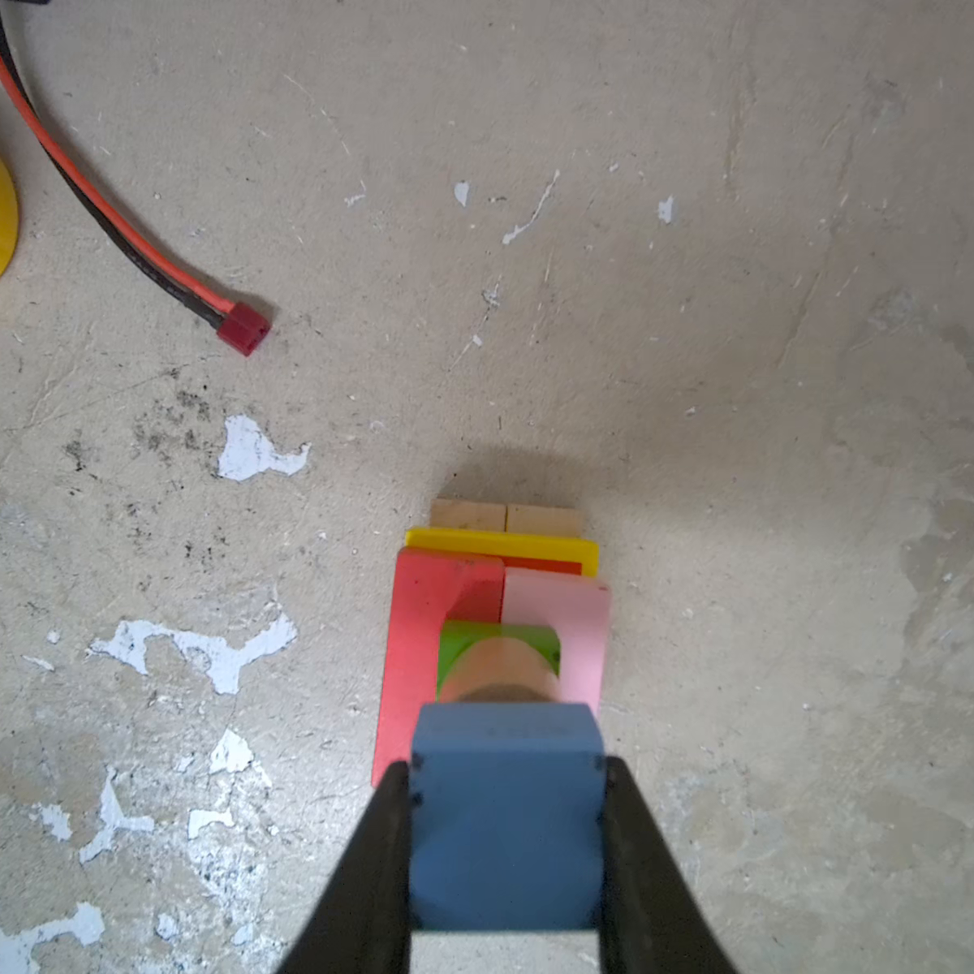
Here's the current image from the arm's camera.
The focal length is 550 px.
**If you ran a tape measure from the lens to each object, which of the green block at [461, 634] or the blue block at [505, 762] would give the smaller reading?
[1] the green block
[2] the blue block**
2

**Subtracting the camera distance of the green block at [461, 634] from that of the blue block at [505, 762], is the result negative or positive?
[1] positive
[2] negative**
2

